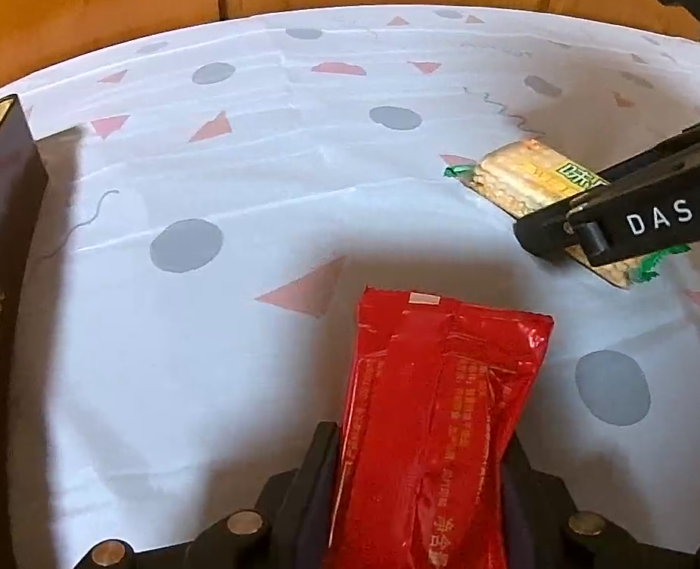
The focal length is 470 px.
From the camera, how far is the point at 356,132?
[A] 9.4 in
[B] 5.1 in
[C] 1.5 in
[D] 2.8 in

A

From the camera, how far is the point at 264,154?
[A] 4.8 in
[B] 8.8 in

B

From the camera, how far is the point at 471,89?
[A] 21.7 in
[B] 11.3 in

B

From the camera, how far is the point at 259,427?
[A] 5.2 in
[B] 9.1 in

A

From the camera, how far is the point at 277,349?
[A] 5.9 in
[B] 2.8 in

A

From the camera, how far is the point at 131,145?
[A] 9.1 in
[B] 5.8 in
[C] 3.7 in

A

